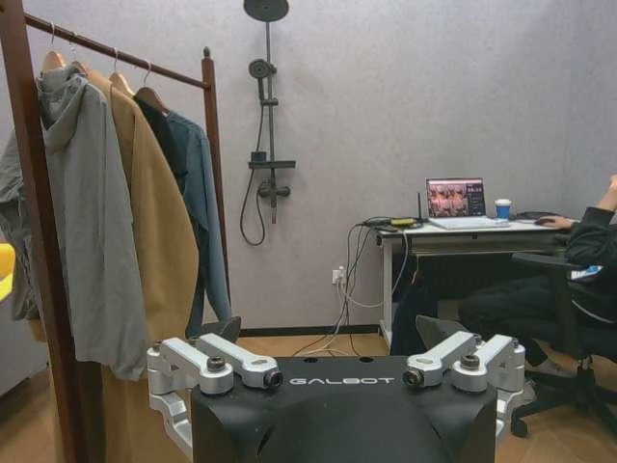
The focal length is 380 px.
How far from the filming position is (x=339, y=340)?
237.9cm

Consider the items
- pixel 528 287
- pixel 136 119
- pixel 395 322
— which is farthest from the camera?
pixel 395 322

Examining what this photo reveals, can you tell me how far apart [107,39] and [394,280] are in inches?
85.65

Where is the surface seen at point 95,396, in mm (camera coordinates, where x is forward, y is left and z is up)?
(1046, 596, -447)

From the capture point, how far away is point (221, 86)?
222.6cm

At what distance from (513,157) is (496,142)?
0.483 ft

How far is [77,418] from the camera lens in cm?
96.3

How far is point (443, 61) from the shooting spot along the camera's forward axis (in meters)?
2.233

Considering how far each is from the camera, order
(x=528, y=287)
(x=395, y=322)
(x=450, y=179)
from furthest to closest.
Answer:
(x=450, y=179) > (x=395, y=322) > (x=528, y=287)

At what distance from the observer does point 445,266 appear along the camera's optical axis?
195.8 centimetres

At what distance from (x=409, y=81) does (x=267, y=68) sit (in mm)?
846

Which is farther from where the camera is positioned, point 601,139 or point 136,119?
point 601,139

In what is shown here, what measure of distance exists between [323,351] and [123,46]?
2.124 meters

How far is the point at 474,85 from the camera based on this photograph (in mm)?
2255

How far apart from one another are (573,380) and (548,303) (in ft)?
1.686

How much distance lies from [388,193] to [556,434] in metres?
1.444

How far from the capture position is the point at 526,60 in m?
2.236

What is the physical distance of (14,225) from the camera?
37.42 inches

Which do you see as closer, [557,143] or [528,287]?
[528,287]

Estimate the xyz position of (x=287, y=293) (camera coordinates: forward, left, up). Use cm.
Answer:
(243.4, 14.2, -36.7)

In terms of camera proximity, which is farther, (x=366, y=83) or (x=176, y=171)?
(x=366, y=83)

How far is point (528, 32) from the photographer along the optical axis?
221.2 centimetres

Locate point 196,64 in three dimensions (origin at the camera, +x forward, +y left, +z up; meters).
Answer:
(2.200, 0.664, 1.006)
